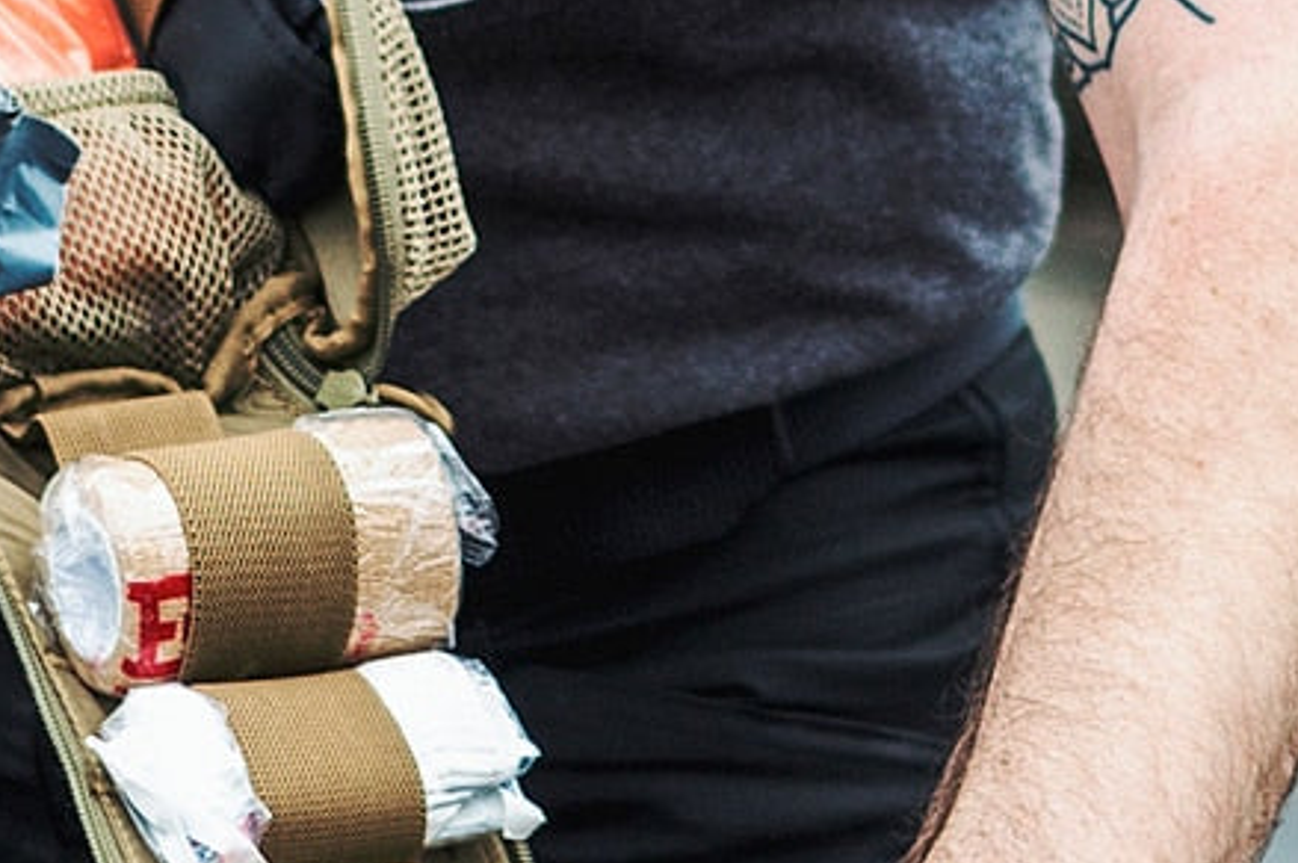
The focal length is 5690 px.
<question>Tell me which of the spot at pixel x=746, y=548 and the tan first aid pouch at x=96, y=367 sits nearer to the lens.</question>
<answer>the tan first aid pouch at x=96, y=367</answer>
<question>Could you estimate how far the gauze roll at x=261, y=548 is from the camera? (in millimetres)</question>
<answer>1087 millimetres</answer>
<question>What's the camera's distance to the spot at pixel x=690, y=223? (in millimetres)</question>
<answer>1336 millimetres</answer>
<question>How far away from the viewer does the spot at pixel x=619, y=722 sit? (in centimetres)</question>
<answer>135.0 centimetres</answer>
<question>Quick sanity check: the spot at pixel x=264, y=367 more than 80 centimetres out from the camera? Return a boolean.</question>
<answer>true</answer>
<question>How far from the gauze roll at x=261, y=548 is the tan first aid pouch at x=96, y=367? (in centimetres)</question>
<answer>7.0 centimetres</answer>
